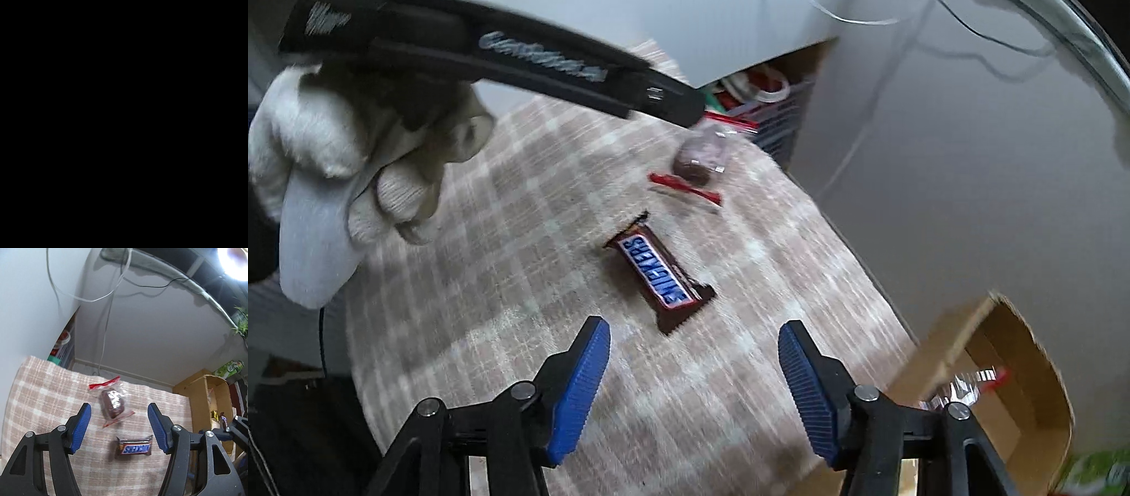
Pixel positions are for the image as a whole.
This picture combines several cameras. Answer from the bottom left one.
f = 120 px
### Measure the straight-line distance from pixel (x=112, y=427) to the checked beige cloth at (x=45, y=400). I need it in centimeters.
approx 12.2 centimeters

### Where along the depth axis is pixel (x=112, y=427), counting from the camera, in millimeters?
It's roughly 182 millimeters from the lens.

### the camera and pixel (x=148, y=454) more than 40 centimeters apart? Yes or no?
no

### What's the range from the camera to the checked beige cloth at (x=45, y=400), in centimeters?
Looks like 15.9 centimeters.

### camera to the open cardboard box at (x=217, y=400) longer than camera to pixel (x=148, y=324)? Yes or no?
no

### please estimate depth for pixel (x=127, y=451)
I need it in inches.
It's about 6.1 inches away.

